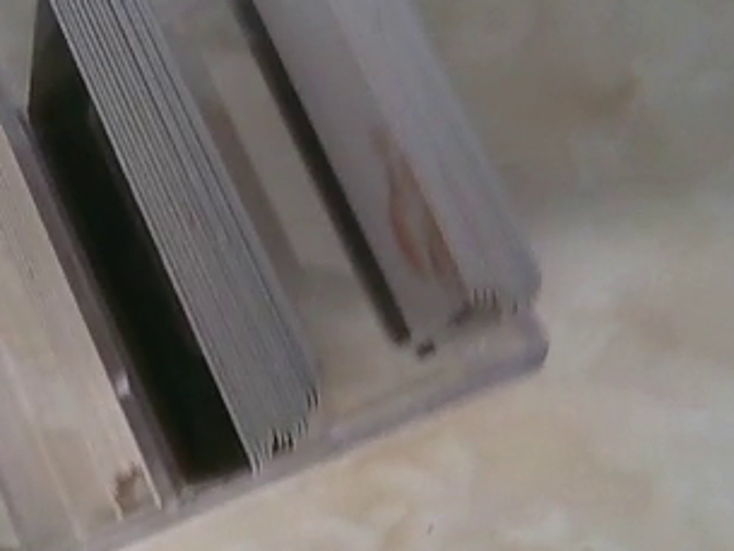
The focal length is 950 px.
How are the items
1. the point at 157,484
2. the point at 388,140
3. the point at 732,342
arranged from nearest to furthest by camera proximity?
the point at 388,140 → the point at 157,484 → the point at 732,342

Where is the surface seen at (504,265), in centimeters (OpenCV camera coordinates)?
(1.7, -0.1, 12.1)

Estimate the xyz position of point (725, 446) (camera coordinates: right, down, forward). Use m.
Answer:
(0.069, 0.033, 0.192)

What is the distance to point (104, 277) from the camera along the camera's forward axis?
15.4 cm

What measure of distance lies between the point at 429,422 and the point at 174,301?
0.077 m

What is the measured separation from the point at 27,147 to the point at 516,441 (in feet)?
0.368

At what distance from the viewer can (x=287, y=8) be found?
0.454ft

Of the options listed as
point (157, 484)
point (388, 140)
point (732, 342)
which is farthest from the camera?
point (732, 342)

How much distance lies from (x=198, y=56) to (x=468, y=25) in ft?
0.196

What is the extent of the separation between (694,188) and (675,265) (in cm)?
1.6

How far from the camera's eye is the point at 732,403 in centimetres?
19.2

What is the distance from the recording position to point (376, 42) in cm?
12.4

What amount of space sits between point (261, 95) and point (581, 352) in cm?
8.7

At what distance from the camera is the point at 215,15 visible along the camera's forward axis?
0.695 feet

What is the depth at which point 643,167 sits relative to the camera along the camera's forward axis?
0.197m

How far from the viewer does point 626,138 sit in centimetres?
19.8

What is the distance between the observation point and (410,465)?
201 millimetres

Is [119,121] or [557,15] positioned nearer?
[119,121]

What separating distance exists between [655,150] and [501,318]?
87 mm

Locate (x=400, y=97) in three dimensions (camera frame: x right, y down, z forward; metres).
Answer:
(0.004, -0.023, 0.123)

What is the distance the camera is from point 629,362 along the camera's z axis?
0.641 feet

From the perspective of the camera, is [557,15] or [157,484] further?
[557,15]

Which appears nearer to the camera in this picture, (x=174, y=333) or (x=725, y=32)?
(x=174, y=333)
